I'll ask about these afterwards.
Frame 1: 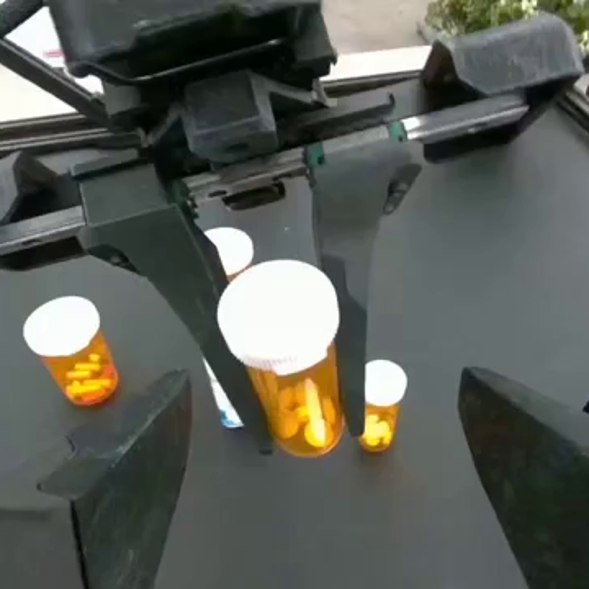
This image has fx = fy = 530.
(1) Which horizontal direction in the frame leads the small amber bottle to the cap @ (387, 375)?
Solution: right
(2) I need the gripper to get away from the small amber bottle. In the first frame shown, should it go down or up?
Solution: down
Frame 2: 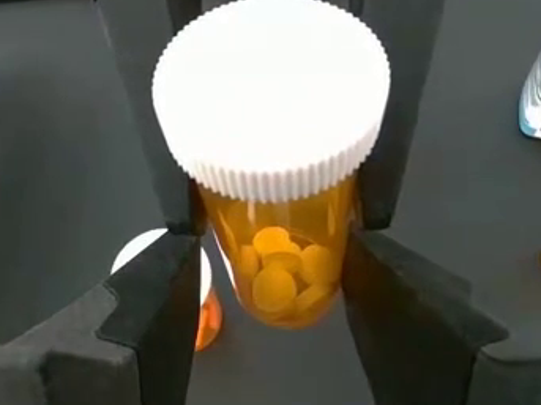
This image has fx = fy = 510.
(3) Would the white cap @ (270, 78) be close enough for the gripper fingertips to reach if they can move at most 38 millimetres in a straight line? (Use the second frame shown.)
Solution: nope
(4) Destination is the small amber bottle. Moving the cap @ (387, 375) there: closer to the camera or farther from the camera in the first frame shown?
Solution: closer
